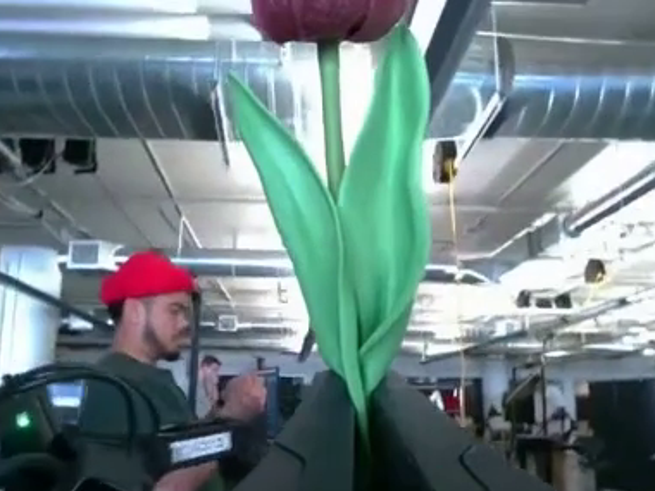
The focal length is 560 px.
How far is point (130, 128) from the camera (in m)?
2.748
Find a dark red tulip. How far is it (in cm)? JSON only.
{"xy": [297, 26], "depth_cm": 10.5}
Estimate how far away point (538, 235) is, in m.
4.948
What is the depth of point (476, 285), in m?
5.357
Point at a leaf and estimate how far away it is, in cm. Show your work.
Pixel: (381, 200)
Opposite edges: (338, 208), (426, 207)
Apparent size = sqrt((426 - 338)^2 + (208 - 207)^2) = 88 px
Real size: about 1.7 cm
Depth = focal length * real size / apparent size = 560 * 1.7 / 88 = 10.8 cm
